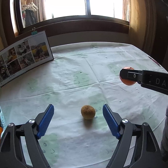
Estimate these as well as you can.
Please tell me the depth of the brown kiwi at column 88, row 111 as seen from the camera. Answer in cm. 13.3 cm
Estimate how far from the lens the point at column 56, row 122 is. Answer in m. 0.135 m
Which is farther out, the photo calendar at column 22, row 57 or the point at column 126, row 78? the photo calendar at column 22, row 57
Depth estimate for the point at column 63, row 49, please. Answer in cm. 37.5 cm
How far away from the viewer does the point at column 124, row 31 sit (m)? 0.652 m
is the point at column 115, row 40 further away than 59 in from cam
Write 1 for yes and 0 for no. 0
